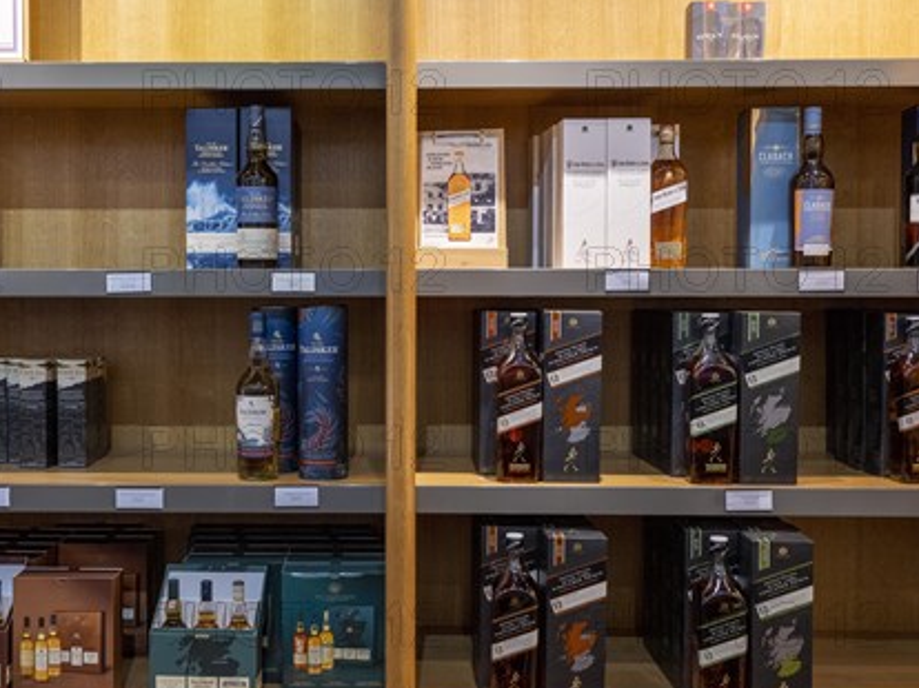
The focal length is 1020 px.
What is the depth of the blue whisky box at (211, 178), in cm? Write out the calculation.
Edges: (211, 107), (211, 269)
True size ~ 36.0 cm
Apparent size = 269 - 107 = 162 px
Depth = focal length * true size / apparent size = 1020 * 36.0 / 162 = 226.7 cm
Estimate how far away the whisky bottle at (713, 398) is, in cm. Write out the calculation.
Edges: (713, 313), (713, 482)
True size ~ 35.9 cm
Apparent size = 482 - 313 = 169 px
Depth = focal length * true size / apparent size = 1020 * 35.9 / 169 = 216.7 cm
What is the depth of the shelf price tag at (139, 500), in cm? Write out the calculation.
Edges: (114, 499), (164, 499)
True size ~ 10.7 cm
Apparent size = 164 - 114 = 50 px
Depth = focal length * true size / apparent size = 1020 * 10.7 / 50 = 218.3 cm
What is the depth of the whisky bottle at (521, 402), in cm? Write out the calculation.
Edges: (519, 327), (515, 480)
True size ~ 32.8 cm
Apparent size = sqrt((519 - 515)**2 + (480 - 327)**2) = 153 px
Depth = focal length * true size / apparent size = 1020 * 32.8 / 153 = 218.7 cm
